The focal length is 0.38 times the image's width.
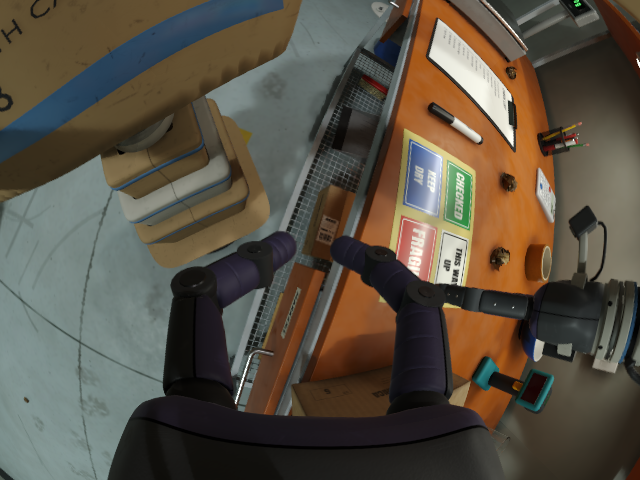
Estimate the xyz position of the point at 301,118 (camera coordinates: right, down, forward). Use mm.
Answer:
(-96, -627, 1146)

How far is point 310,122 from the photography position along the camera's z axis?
1162 millimetres

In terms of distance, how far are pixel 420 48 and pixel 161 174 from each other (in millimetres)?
533

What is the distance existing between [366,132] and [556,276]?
972 mm

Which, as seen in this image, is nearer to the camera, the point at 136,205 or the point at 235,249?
the point at 136,205

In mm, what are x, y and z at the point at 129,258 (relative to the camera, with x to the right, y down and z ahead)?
(-872, 85, 873)

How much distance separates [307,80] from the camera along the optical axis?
1157 mm

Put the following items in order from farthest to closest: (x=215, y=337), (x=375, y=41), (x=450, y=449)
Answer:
(x=375, y=41) → (x=215, y=337) → (x=450, y=449)

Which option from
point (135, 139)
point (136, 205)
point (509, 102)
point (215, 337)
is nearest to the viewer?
point (215, 337)

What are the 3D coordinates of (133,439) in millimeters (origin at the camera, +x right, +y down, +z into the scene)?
(-35, 37, 24)

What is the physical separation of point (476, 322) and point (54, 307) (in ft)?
5.678

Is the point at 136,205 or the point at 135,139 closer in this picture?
the point at 135,139

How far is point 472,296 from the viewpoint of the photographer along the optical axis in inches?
6.07

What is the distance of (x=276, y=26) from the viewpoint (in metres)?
0.163

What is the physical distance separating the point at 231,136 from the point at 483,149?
0.845 m

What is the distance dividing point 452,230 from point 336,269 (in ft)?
0.625

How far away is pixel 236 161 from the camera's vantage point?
591mm

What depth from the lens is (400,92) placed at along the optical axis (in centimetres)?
31.8

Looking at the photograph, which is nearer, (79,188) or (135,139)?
(135,139)

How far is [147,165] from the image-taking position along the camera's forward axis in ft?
0.982

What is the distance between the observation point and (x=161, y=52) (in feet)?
0.359

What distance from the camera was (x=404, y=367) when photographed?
61 mm

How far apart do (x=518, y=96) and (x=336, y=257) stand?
0.837 metres
